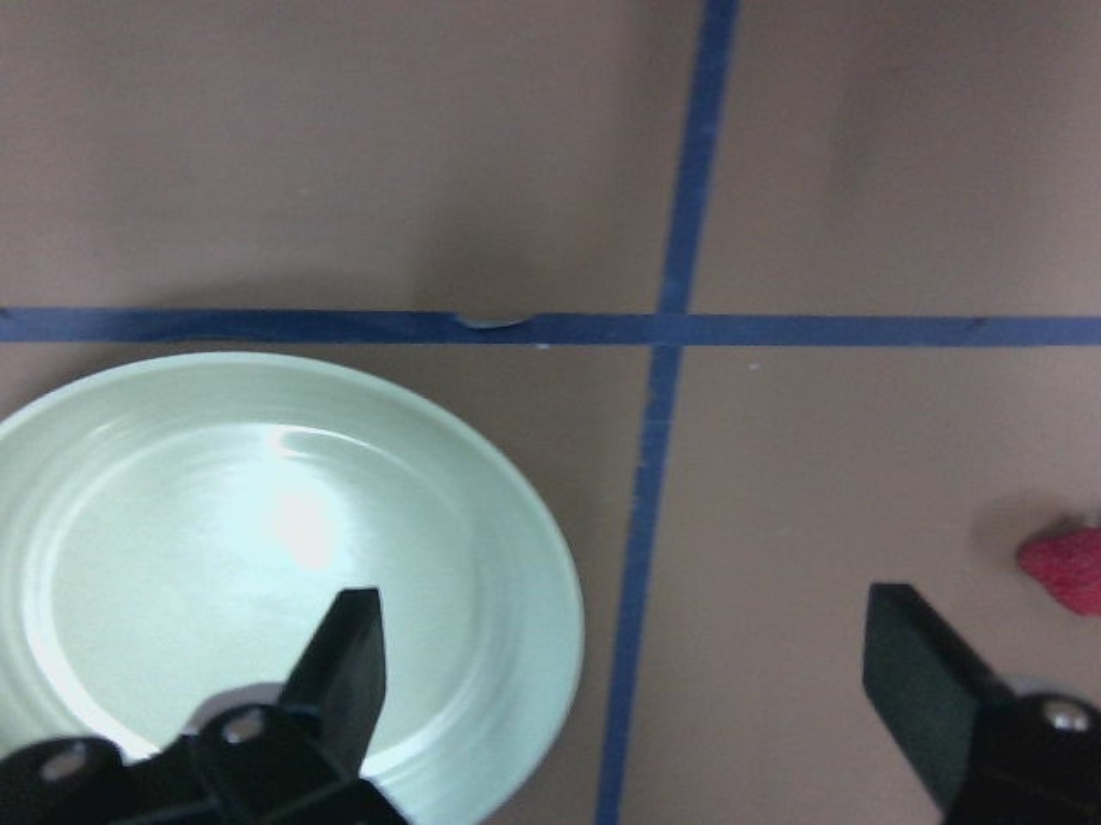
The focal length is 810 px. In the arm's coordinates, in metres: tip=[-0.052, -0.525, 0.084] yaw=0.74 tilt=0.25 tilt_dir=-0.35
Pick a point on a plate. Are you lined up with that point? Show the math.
Plate: at (193, 499)
Spot straight below the gripper: (576, 425)
Gap right in the image ~ -0.108 m
Gap up in the image ~ -0.011 m
Image right, in the arm's axes = (cos(yaw), sin(yaw)) = (cos(0.74), sin(0.74)) = (0.738, 0.674)
Image up, in the arm's axes = (-sin(yaw), cos(yaw)) = (-0.674, 0.738)
Move = gap right * image right + gap up * image up = -0.108 * (0.738, 0.674) + (-0.011) * (-0.674, 0.738) = (-0.072, -0.081) m
New position = tip + move = (-0.052, -0.525) + (-0.072, -0.081) = (-0.124, -0.606) m
Length of the move = sqrt((-0.072)**2 + (-0.081)**2) = 0.108 m
Lined up (within 0.02 m)? 0.108 >= 0.02, so no
